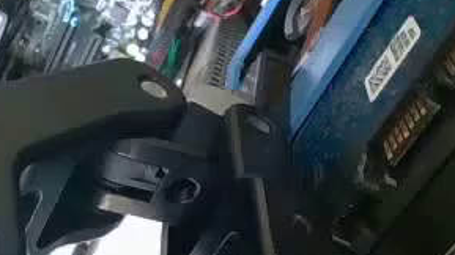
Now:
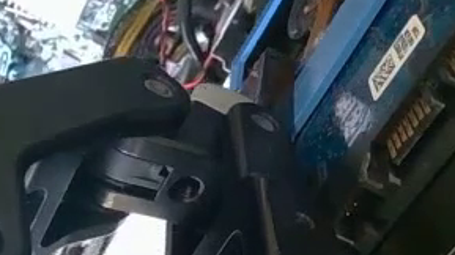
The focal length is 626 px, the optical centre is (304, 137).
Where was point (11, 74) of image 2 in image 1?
[73, 21]
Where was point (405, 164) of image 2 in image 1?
moved
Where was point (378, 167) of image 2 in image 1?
moved
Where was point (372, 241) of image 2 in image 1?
moved
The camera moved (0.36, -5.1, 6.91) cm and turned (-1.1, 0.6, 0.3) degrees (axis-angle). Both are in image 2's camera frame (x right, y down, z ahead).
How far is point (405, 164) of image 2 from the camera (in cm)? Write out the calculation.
In image 1: it moved, so can't triangulate
Depth by eye ≈ 10.4 cm
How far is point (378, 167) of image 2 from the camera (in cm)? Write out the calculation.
In image 1: it moved, so can't triangulate
Depth by eye ≈ 10.6 cm
